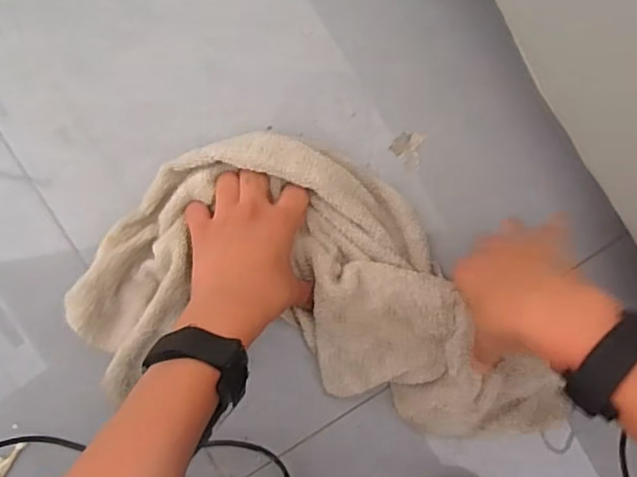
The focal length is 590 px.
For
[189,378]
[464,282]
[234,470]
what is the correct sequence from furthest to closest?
1. [234,470]
2. [464,282]
3. [189,378]

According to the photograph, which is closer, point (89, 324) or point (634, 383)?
point (634, 383)

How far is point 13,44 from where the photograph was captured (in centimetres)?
49.4

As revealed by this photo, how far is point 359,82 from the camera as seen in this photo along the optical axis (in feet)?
1.73

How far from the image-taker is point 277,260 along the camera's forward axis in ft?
1.52

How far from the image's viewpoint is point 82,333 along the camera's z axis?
1.601ft

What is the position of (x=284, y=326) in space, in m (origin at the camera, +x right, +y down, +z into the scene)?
(-0.031, 0.078, 0.525)

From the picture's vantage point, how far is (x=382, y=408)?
1.766 ft

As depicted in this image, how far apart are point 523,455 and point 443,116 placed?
0.34 m

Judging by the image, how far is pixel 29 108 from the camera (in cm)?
50.6

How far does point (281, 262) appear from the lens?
1.528ft

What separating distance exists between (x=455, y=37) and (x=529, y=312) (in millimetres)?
278

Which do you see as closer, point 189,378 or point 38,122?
point 189,378

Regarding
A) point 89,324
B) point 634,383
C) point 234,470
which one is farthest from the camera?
point 234,470

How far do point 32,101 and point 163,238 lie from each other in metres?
0.17

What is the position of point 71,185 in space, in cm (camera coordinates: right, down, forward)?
(-22.0, -4.7, 52.1)

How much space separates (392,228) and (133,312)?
0.24m

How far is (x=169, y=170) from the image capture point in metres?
0.50

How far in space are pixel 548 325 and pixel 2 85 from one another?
0.47 m

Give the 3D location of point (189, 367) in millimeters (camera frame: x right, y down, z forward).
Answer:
(-79, 79, 361)

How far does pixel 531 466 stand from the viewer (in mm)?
576

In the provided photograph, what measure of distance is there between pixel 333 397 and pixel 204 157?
0.794 feet

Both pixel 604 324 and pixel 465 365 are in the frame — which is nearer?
pixel 604 324
